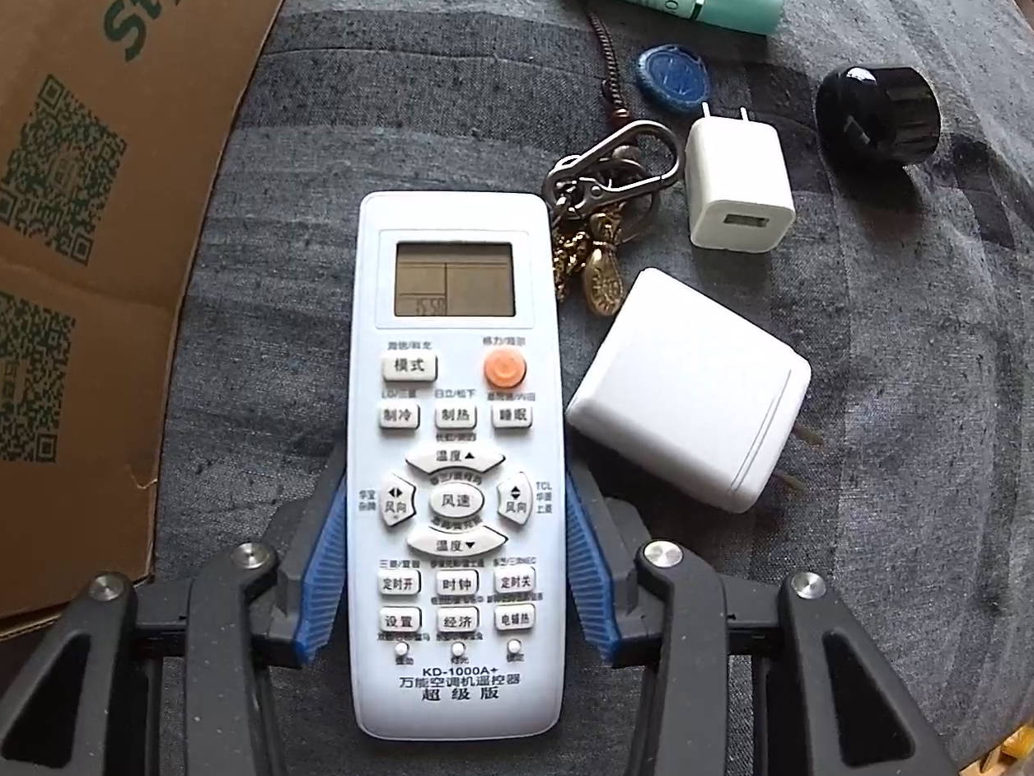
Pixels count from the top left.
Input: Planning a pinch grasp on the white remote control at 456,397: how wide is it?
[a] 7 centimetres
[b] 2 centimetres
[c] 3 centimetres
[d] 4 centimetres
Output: d
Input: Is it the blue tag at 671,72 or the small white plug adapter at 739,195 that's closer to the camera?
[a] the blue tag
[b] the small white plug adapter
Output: b
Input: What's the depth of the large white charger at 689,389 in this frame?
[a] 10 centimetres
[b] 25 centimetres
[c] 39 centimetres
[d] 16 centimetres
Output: a
